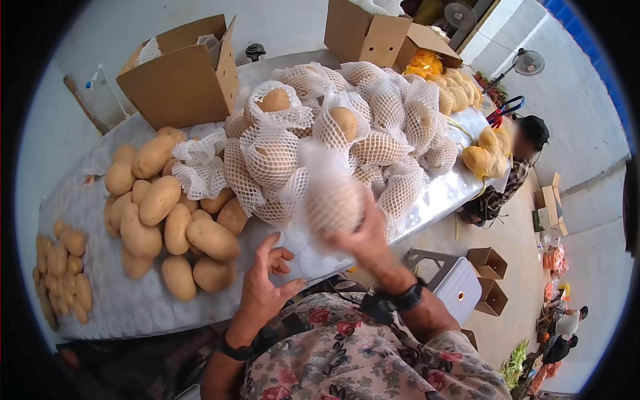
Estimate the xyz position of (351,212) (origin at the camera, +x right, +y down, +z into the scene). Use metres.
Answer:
(0.026, 0.008, 0.229)

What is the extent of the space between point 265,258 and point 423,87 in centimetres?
45.5

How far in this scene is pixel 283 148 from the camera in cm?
33.1

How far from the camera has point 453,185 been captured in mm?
541

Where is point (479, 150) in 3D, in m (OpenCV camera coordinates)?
(0.484, -0.176, 0.501)

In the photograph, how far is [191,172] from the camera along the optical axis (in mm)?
305

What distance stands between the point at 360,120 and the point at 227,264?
36.3 centimetres

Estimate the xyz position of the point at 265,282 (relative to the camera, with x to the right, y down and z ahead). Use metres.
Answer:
(-0.084, 0.103, 0.255)

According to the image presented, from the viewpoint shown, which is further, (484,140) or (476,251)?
(476,251)

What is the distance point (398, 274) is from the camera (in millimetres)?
255

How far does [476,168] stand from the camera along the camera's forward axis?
0.509 m

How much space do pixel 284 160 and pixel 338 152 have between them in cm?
8.9

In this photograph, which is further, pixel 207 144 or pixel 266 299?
pixel 207 144

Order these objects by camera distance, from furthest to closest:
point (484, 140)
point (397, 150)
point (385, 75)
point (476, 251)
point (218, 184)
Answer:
1. point (476, 251)
2. point (484, 140)
3. point (385, 75)
4. point (397, 150)
5. point (218, 184)

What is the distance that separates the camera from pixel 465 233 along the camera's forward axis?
1.313 meters

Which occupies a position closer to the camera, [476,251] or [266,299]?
[266,299]

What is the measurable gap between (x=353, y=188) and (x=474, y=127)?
0.770 meters

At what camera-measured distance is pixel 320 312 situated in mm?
343

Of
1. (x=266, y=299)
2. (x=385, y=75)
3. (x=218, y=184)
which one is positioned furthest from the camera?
(x=385, y=75)

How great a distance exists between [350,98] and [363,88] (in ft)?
0.269

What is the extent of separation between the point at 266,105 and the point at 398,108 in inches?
10.65

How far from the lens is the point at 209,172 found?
1.157 ft

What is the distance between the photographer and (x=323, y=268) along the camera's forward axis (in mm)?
409
